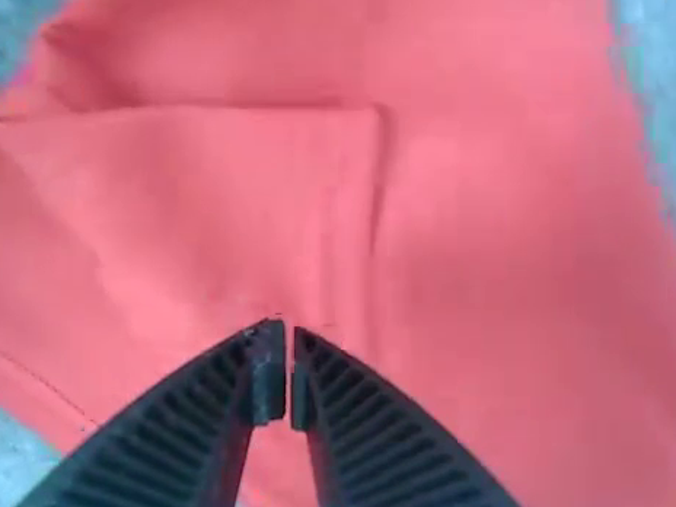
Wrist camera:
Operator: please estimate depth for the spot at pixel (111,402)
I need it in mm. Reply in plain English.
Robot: Looking through the camera, the spot at pixel (111,402) is about 196 mm away.
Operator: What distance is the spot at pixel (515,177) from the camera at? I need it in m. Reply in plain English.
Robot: From the lens, the spot at pixel (515,177) is about 0.183 m away.
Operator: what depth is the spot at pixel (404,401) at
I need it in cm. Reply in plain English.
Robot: The spot at pixel (404,401) lies at roughly 11.0 cm from the camera.
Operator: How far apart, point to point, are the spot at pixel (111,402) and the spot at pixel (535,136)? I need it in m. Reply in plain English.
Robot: A straight line from the spot at pixel (111,402) to the spot at pixel (535,136) would be 0.144 m long.
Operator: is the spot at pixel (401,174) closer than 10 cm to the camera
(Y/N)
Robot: N
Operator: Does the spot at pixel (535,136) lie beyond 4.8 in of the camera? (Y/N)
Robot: Y
